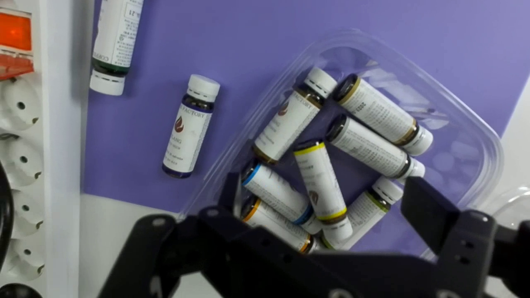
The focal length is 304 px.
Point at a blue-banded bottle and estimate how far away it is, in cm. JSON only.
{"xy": [188, 128], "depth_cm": 22.2}
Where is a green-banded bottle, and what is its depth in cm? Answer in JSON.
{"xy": [114, 36], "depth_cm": 20.3}
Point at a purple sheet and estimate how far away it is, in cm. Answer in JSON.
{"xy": [166, 25], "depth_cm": 22.2}
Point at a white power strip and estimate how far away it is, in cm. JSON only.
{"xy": [62, 166], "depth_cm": 23.3}
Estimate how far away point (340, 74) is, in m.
0.230
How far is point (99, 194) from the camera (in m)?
0.263
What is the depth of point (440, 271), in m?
0.079
